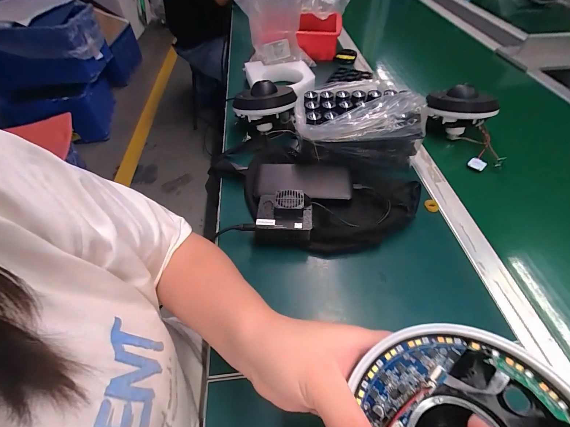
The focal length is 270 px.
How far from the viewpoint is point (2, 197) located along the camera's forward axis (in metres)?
0.159

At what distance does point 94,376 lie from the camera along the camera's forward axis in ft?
0.555

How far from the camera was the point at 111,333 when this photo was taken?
20.0 centimetres

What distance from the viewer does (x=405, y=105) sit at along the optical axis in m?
0.409

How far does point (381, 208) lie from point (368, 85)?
0.226m

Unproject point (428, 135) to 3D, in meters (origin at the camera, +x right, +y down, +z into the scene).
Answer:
(0.295, -0.160, 0.559)

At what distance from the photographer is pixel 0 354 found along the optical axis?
0.142 m

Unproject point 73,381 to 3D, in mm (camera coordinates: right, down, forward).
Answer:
(-123, 98, 159)

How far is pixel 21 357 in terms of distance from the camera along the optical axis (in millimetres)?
147

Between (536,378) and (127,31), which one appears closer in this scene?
(536,378)

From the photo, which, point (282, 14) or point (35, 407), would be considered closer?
point (35, 407)

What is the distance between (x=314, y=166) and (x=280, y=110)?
139 mm

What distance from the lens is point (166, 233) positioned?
0.314 metres

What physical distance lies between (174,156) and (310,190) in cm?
155.2

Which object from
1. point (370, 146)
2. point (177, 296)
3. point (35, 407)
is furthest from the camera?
point (370, 146)

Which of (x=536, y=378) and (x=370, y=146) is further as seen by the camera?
(x=370, y=146)

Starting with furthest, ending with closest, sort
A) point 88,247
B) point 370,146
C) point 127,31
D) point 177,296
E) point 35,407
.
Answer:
point 127,31 > point 370,146 > point 177,296 > point 88,247 > point 35,407

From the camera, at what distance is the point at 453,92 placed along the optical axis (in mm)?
529

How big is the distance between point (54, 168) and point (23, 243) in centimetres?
6.8

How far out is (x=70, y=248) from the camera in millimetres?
191

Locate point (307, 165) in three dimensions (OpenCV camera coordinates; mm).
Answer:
(38, -82, 461)

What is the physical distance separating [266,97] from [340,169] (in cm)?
19.7

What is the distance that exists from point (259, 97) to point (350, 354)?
0.458 m
